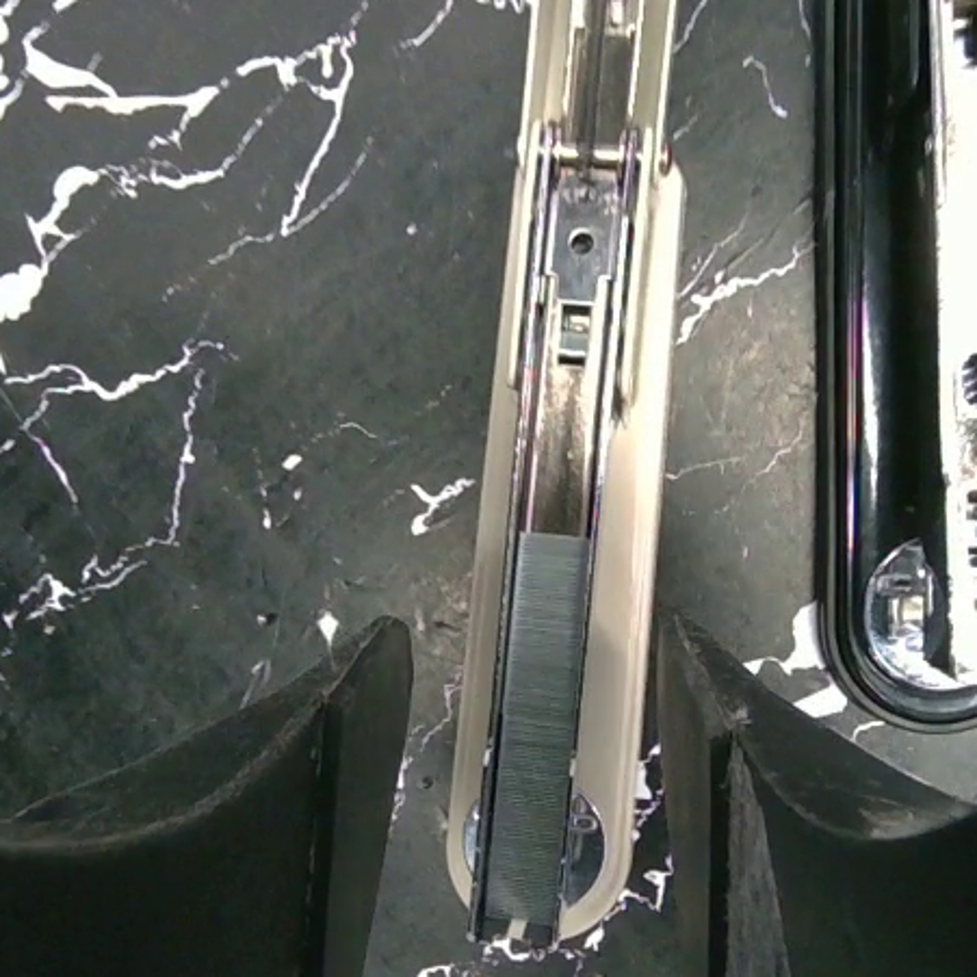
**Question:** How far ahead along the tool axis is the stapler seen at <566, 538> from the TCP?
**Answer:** 18 mm

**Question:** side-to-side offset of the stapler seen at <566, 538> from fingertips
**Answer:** Right: 6 mm

